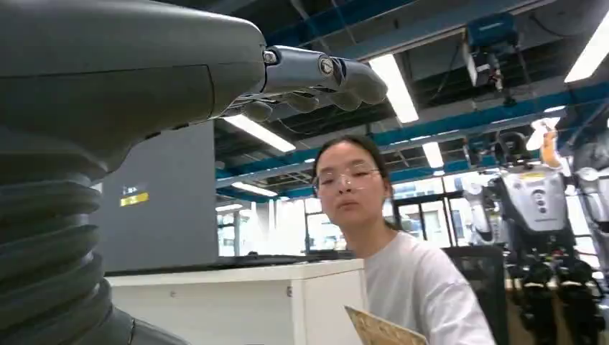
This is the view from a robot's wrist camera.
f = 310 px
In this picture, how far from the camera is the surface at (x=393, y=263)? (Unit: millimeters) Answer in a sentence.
The surface at (x=393, y=263) sits 593 millimetres from the camera.
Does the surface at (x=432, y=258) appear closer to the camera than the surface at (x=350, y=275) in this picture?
nope
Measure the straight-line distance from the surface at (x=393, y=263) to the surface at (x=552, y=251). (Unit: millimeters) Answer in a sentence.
The distance of the surface at (x=393, y=263) from the surface at (x=552, y=251) is about 1550 millimetres.
